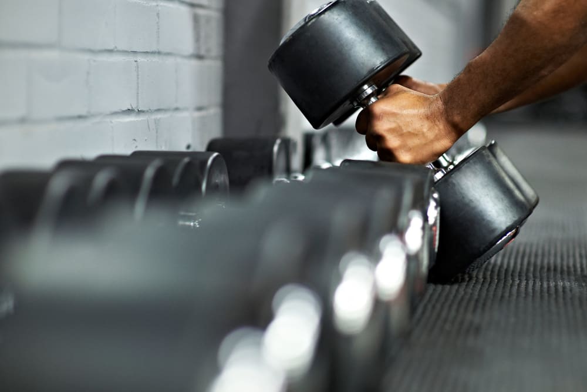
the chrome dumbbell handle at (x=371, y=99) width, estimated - 0.1 feet
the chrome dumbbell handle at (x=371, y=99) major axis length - 0.5 feet
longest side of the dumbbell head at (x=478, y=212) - 0.5 feet
